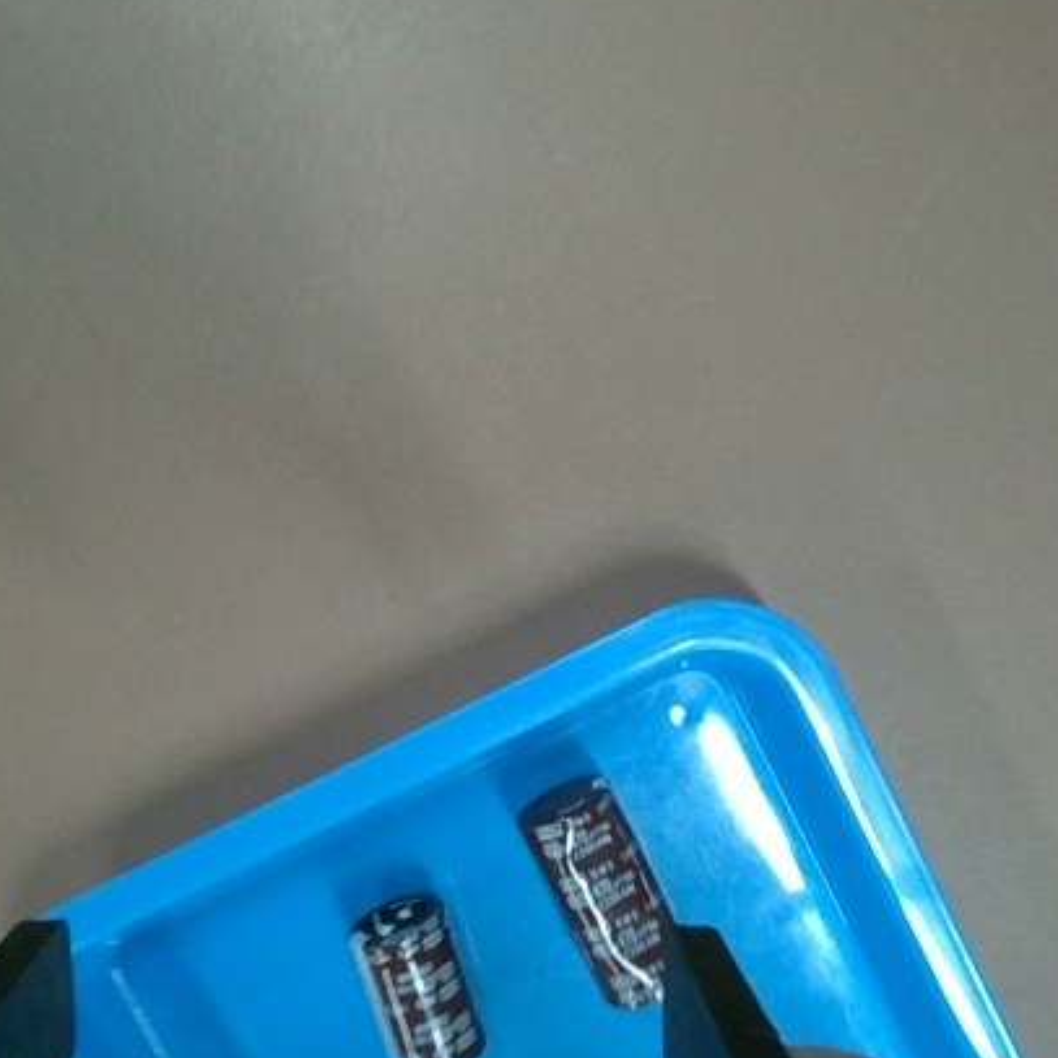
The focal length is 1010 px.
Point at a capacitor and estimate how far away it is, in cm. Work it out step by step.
Pixel: (422, 991)
Opposite edges: (374, 1004), (463, 974)
Span in the image = √((463 − 374)² + (1004 − 974)²) = 94 px
Actual span ≈ 2.7 cm
Distance from the camera = focal length × actual span / span in the image = 1010 × 2.7 / 94 = 29.0 cm
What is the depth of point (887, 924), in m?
0.289
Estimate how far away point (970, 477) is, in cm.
28.9
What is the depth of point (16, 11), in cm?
28.9
